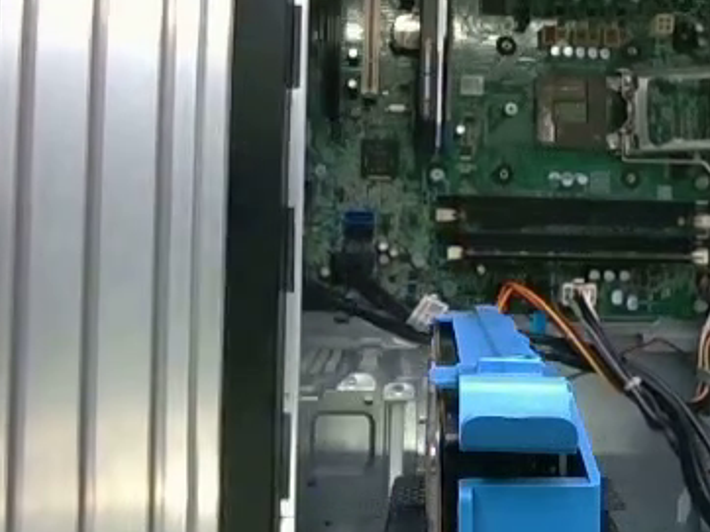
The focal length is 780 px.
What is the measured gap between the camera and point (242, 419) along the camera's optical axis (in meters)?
0.290

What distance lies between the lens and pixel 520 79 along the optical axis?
43.8 centimetres

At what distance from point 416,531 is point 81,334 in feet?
1.213

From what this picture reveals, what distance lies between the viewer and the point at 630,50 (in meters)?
0.433

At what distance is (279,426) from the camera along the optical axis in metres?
0.293

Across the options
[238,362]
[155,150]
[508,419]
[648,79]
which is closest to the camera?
[508,419]

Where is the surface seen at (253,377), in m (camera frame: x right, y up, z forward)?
(-0.036, -0.040, 0.290)

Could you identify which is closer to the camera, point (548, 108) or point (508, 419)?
point (508, 419)

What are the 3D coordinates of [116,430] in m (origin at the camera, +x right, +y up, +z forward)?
(-0.135, -0.094, 0.471)

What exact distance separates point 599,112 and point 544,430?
1.173 feet

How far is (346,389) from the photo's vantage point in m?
0.306

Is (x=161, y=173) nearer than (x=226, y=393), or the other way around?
(x=226, y=393)

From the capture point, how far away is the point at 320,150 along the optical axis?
1.452 ft

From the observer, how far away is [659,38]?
1.416 feet

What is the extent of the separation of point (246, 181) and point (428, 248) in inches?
6.85

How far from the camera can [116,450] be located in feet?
1.547

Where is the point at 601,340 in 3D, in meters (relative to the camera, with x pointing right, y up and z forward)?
(0.126, -0.038, 0.390)

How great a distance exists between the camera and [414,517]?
14.7 centimetres

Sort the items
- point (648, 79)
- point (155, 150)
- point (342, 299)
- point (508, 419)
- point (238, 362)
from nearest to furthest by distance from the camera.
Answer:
1. point (508, 419)
2. point (238, 362)
3. point (342, 299)
4. point (648, 79)
5. point (155, 150)

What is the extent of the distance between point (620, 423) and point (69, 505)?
0.324m

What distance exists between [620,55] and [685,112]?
2.01 inches

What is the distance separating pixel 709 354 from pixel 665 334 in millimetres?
32

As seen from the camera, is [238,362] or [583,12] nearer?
[238,362]
